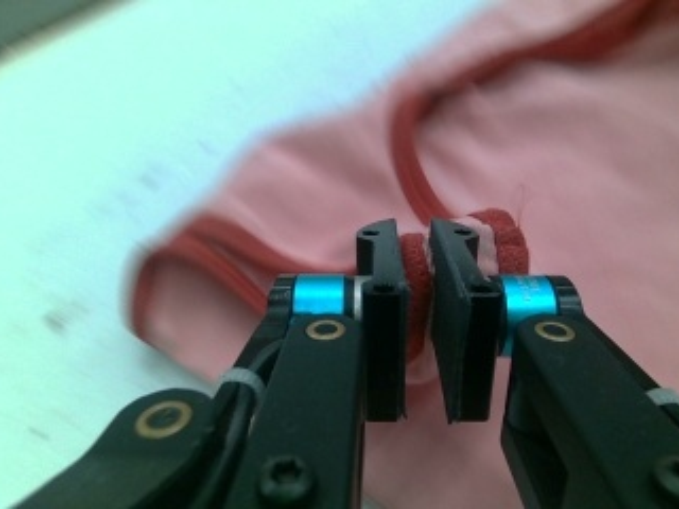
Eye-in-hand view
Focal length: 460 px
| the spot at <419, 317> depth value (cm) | 10.2 |
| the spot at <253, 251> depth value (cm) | 15.2 |
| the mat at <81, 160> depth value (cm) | 24.6 |
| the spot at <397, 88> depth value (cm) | 22.1 |
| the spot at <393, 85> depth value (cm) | 22.5 |
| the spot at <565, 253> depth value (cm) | 15.4 |
